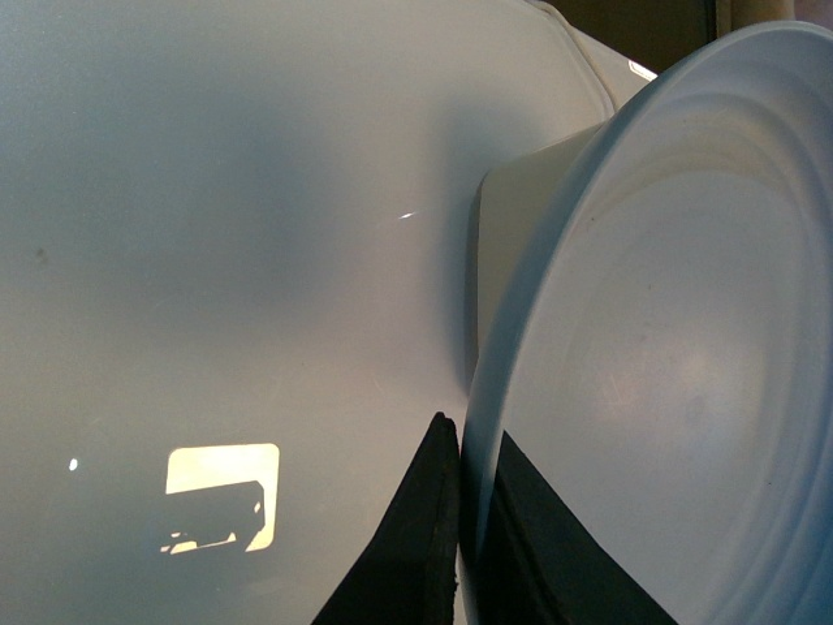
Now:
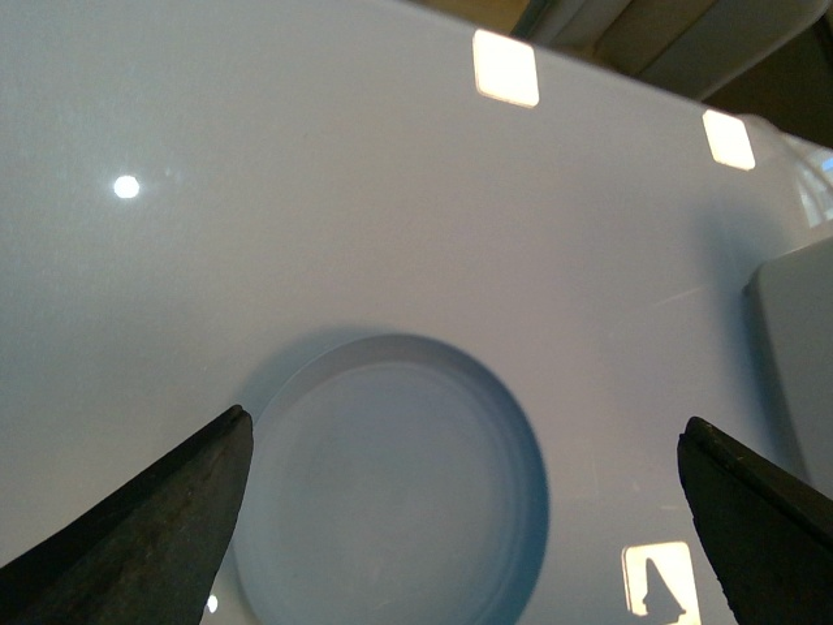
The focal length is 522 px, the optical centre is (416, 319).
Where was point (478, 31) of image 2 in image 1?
out of view
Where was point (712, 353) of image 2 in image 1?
[412, 251]
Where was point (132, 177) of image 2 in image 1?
out of view
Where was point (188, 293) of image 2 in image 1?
out of view
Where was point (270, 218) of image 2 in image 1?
out of view
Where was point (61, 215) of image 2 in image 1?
out of view
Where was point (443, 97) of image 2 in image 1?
out of view
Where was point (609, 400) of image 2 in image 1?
[257, 288]
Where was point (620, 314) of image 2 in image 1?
[299, 197]
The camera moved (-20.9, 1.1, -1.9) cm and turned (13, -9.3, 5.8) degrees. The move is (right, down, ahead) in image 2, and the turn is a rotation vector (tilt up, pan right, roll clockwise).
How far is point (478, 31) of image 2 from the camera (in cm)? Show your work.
Match in image 1: out of view, so can't triangulate
Depth by eye ≈ 49.6 cm
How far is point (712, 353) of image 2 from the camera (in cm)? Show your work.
Match in image 1: (412, 251)
Lens distortion: small
Without the rotation = (412, 251) rotated by (-13, 9.3, -5.8) degrees = (497, 366)
Disparity in x = 497 − 712 = -215 px
Pixels from centre = 497 − 416 = 81 px
Depth = (focal length × move right − pixels from centre × move ahead) ÷ disparity = (522 × (-20.9) − 81 × (-1.9)) ÷ (-215) = (-10909.8 − (-153.9)) ÷ (-215) = -10755.9 ÷ (-215) = 50.0 cm
